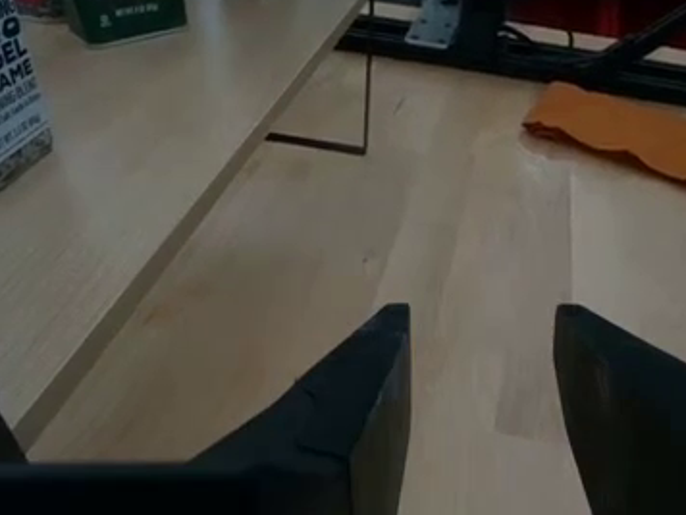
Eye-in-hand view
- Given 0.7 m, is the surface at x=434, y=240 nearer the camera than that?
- yes
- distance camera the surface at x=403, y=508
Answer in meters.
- About 0.307 m from the camera.
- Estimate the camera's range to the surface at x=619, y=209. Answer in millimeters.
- Depth: 498 mm.
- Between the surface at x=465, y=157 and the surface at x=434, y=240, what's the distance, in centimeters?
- That's roughly 12.8 cm.
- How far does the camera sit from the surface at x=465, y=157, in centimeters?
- 55.5 cm from the camera.
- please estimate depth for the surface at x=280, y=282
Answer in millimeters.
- That's 428 mm.
